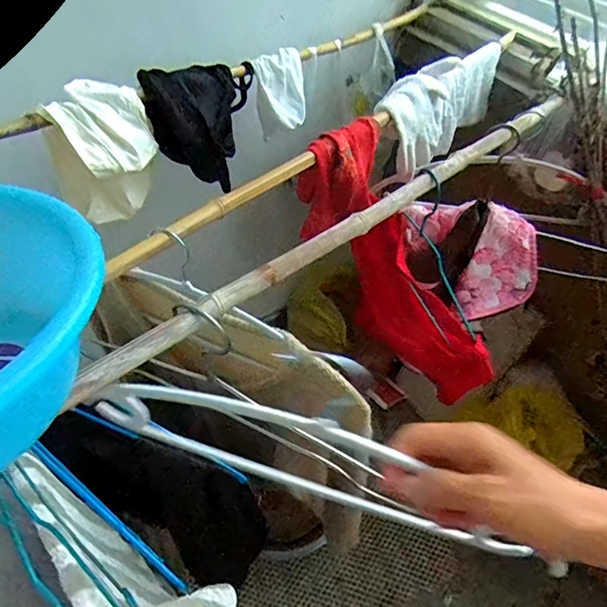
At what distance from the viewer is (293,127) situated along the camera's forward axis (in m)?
0.83

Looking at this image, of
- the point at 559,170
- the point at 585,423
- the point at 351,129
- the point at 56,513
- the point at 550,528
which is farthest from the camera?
the point at 585,423

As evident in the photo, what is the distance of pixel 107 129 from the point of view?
61.8 centimetres

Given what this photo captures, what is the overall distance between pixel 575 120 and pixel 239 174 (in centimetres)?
56.9

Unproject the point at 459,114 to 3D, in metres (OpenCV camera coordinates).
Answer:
(0.267, -0.325, 0.802)

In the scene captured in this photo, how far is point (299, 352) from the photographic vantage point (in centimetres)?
49.8

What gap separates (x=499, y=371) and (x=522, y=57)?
648 mm

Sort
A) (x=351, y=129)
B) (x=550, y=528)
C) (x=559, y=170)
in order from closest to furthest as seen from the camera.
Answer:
(x=550, y=528), (x=351, y=129), (x=559, y=170)

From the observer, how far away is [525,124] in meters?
0.64

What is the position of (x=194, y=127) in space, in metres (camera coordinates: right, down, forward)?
(-0.162, -0.260, 0.691)

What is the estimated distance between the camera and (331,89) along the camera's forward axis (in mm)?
884

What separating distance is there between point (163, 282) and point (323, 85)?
53.3 cm

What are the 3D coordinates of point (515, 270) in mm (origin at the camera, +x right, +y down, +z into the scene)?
(340, -54, 750)

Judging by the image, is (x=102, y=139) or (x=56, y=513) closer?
(x=56, y=513)

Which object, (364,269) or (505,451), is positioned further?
(364,269)

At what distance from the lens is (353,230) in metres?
0.47

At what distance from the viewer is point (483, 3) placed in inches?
39.81

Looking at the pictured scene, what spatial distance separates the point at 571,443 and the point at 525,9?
94.3 cm

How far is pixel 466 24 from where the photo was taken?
0.93m

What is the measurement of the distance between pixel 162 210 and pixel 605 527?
77.5 centimetres

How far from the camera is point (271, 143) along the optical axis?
2.811ft

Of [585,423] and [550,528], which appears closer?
[550,528]

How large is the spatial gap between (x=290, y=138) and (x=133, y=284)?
42.9 centimetres
